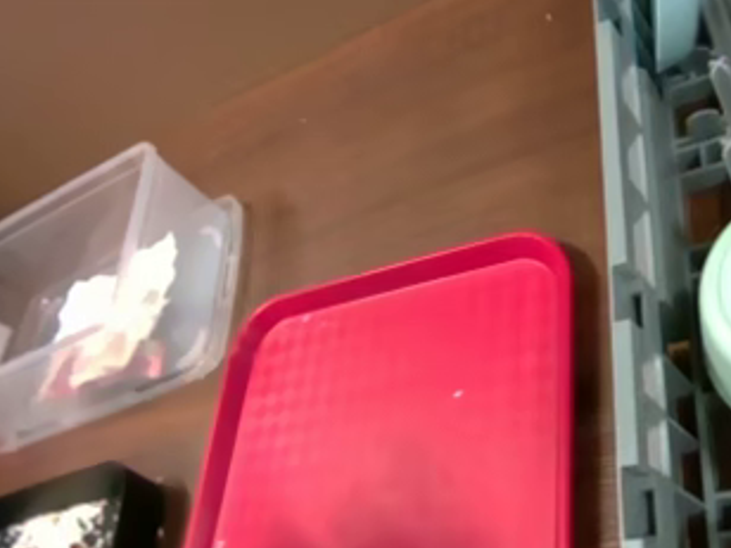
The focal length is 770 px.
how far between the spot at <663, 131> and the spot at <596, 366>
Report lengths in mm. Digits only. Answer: 146
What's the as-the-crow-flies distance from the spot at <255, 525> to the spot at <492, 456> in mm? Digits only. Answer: 194
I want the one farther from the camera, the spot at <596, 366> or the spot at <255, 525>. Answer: spot at <255, 525>
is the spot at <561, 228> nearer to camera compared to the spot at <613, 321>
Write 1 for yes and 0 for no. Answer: 0
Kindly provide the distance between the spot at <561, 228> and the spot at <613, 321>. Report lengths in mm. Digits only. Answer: 186
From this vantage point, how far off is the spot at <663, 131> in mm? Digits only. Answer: 441
